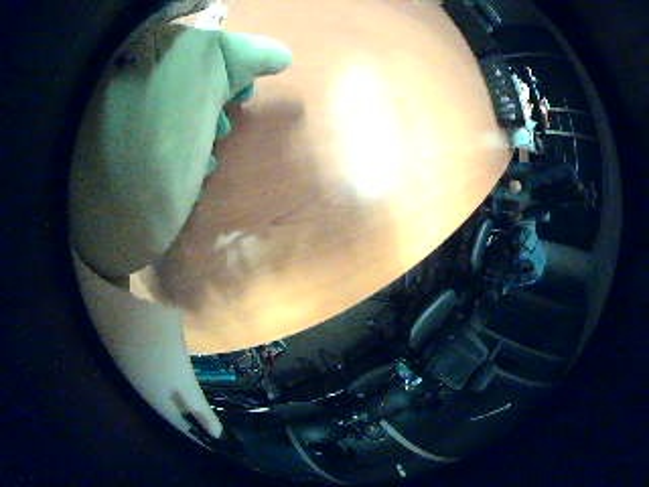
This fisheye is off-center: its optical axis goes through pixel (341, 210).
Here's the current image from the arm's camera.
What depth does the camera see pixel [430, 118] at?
7.1 in

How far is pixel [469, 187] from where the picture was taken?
10.4 in

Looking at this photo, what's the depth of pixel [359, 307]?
46.4 in

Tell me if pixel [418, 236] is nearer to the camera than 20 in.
Yes

